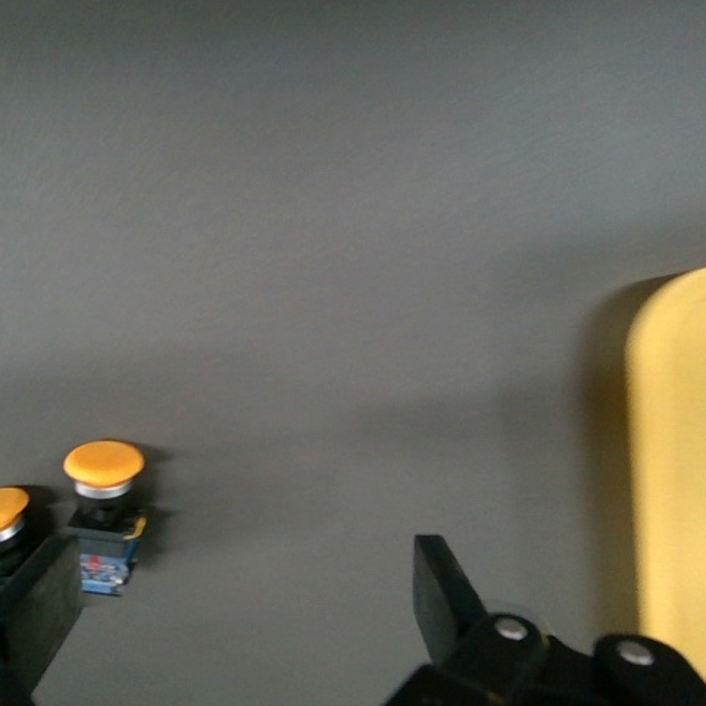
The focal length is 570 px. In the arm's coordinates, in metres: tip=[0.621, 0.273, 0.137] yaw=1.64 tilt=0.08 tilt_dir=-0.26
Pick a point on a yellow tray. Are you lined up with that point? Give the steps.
Yellow tray: pixel (683, 353)
Where the gripper would land: (258, 411)
Gap right in the picture ≈ 0.222 m
Gap up in the picture ≈ 0.033 m
Picture right, in the arm's axes = (cos(yaw), sin(yaw)) = (cos(1.64), sin(1.64)) = (-0.069, 0.998)
Picture up, in the arm's axes = (-sin(yaw), cos(yaw)) = (-0.998, -0.069)
Move = gap right × picture right + gap up × picture up = 0.222 × (-0.069, 0.998) + 0.033 × (-0.998, -0.069) = (-0.048, 0.219) m
Target = tip + move = (0.621, 0.273) + (-0.048, 0.219) = (0.573, 0.492) m
Length of the move = √((-0.048)² + 0.219²) = 0.224 m
Lined up (within 0.02 m)? 0.224 ≥ 0.02, so no
